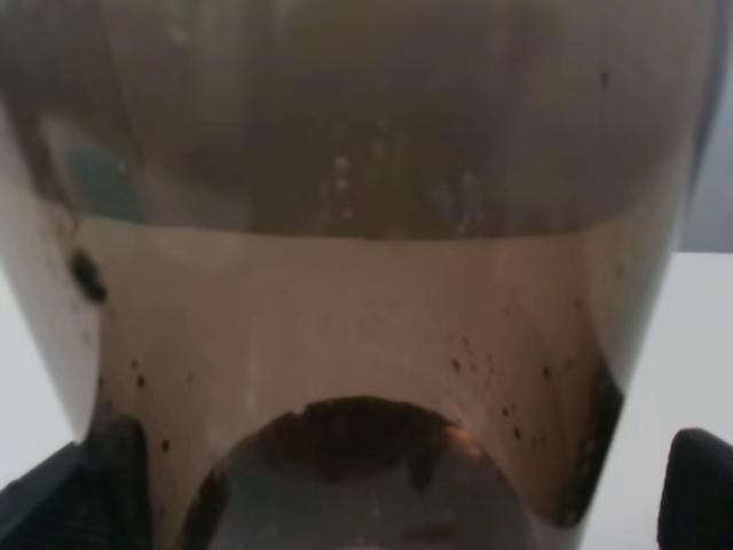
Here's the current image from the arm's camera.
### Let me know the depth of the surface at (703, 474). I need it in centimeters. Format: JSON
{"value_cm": 10.3}

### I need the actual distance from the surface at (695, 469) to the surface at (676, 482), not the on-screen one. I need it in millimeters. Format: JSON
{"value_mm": 8}

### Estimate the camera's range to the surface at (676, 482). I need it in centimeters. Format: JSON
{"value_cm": 11.2}

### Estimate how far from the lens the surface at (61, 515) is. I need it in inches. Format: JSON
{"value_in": 3.9}

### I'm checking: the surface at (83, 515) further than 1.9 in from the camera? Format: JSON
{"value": true}

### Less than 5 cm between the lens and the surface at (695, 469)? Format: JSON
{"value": false}

